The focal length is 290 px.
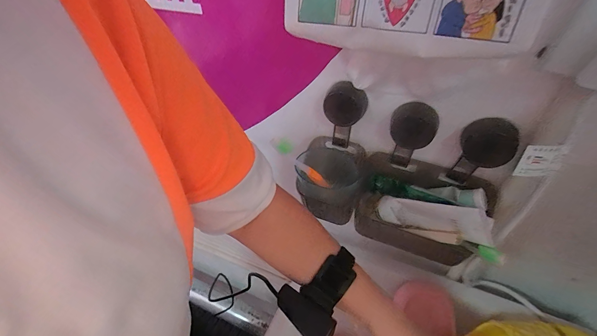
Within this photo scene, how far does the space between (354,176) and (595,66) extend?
277 mm

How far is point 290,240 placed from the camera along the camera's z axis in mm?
331

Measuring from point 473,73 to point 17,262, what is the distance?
37.1cm

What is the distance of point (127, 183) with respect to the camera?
0.577ft

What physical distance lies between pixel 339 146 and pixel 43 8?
380 millimetres

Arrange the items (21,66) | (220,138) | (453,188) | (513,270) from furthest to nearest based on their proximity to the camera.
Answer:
1. (513,270)
2. (453,188)
3. (220,138)
4. (21,66)

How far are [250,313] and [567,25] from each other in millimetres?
1034

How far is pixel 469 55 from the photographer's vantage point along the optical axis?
9.60 inches

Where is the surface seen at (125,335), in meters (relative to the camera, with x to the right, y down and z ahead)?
(-0.107, 0.103, 0.181)

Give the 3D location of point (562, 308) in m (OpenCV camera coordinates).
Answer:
(0.436, 0.232, 0.483)

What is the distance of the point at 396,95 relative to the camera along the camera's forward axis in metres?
0.381

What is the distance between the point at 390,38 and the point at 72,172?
0.838ft

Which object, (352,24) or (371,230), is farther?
(371,230)

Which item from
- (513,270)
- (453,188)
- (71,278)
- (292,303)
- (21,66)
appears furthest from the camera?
(513,270)

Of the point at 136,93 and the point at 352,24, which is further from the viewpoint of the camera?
the point at 352,24

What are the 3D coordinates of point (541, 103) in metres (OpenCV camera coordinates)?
(0.273, -0.073, 0.330)

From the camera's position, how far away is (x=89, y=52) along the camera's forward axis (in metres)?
0.148

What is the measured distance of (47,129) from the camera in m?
0.139

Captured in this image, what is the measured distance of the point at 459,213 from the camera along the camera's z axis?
347 millimetres

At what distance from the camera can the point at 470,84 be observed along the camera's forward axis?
31.7 cm

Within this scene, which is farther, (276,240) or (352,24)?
(276,240)

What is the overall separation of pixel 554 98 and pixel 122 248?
0.424 metres

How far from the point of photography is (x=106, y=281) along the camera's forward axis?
167mm
